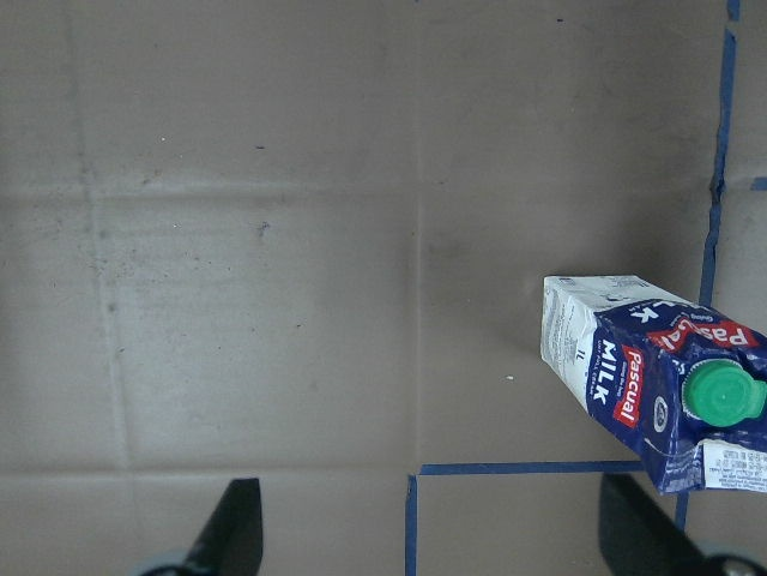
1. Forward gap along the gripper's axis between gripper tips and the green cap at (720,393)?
103 mm
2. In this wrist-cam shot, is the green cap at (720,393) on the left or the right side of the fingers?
Right
